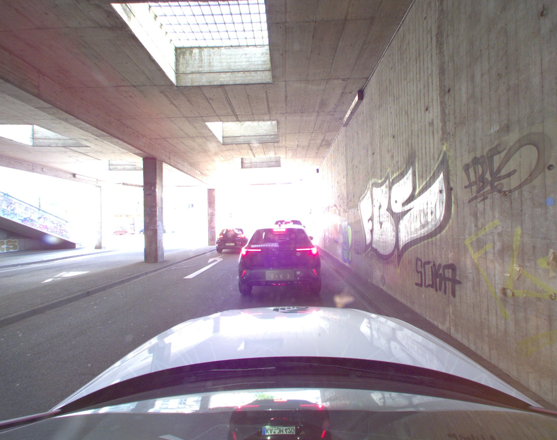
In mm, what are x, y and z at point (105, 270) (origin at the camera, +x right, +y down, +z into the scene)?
(-5658, 1640, 7434)

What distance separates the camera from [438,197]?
2.85 m

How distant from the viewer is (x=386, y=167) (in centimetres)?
439

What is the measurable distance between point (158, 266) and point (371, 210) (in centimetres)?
741

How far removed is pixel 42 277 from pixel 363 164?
1017 centimetres

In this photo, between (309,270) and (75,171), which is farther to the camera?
(75,171)

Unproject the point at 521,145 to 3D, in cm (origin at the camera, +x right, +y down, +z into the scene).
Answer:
(212, -64, 182)

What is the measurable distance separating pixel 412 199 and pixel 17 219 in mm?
19139

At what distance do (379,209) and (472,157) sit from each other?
8.03 ft

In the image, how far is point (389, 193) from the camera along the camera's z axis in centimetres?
427

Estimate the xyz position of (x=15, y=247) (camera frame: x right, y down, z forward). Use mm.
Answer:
(-16274, 1689, 14374)

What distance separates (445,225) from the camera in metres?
2.72

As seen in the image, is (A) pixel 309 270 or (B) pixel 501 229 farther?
(A) pixel 309 270

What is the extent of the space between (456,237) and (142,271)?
806cm

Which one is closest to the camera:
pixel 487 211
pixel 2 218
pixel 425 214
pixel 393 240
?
pixel 487 211

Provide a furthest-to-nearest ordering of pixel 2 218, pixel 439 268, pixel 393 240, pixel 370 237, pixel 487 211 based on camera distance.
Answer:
pixel 2 218 > pixel 370 237 > pixel 393 240 > pixel 439 268 > pixel 487 211

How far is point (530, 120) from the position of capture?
176 centimetres

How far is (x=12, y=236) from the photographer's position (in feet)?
46.8

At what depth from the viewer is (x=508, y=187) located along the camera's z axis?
1935 millimetres

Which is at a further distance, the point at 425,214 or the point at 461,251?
the point at 425,214

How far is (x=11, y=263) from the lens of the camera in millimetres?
10609

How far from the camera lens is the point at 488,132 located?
2139 mm

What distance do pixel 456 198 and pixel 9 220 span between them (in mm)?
19453
